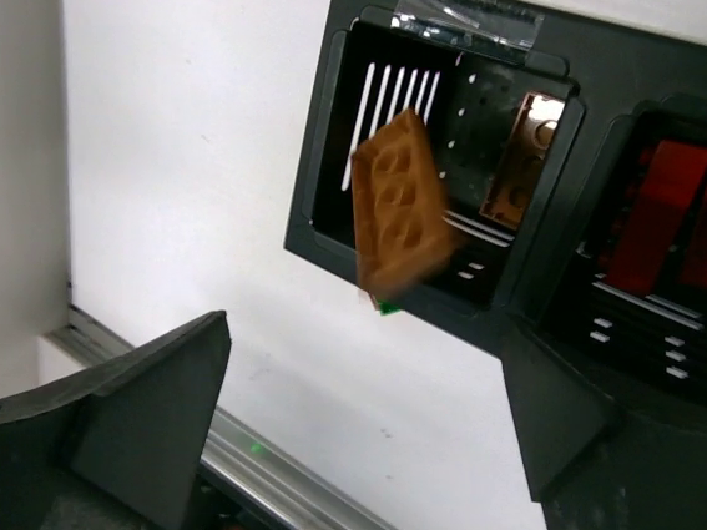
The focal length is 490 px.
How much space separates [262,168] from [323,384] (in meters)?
0.174

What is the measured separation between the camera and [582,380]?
8.8cm

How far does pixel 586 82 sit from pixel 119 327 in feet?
1.708

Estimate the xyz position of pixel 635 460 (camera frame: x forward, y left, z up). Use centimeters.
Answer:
(6.6, -4.0, -2.7)

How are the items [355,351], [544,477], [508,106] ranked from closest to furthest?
[544,477] → [508,106] → [355,351]

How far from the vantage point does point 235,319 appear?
16.85 inches

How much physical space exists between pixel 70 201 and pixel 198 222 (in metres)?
0.192

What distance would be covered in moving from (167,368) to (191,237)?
336mm

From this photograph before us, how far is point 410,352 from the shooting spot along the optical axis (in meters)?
0.340

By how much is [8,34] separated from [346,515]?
0.527m

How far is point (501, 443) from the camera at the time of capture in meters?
0.322

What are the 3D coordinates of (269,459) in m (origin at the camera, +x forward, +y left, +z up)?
(0.463, 0.078, -0.182)

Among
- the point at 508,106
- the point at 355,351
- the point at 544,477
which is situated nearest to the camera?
the point at 544,477

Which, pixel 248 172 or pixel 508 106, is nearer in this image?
pixel 508 106

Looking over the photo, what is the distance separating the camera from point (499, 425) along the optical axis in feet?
1.047

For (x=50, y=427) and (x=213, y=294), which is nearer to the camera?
(x=50, y=427)

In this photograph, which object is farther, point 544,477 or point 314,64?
point 314,64

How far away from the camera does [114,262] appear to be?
500 mm

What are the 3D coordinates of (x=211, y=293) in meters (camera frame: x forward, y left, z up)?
(0.435, 0.124, -0.025)

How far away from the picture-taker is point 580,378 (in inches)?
3.54

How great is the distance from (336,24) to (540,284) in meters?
0.108

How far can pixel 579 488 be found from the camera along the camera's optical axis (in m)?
0.086

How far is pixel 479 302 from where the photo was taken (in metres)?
0.164
